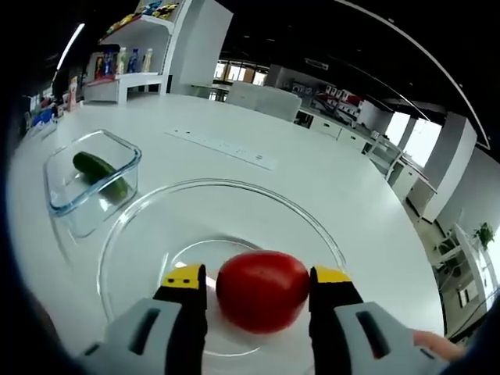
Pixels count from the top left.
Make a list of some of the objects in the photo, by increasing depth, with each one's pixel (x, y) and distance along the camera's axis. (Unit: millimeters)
1. clear glass plate: [208, 222]; 183 mm
2. white power strip: [233, 150]; 355 mm
3. white chair: [281, 104]; 855 mm
4. white chair: [384, 155]; 1829 mm

